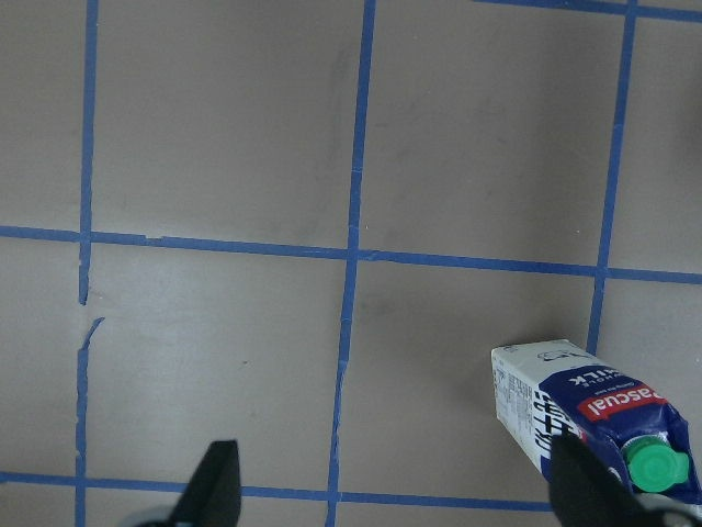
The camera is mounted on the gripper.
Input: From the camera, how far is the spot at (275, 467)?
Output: approximately 0.496 metres
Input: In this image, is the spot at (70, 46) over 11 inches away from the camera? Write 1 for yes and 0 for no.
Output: 1
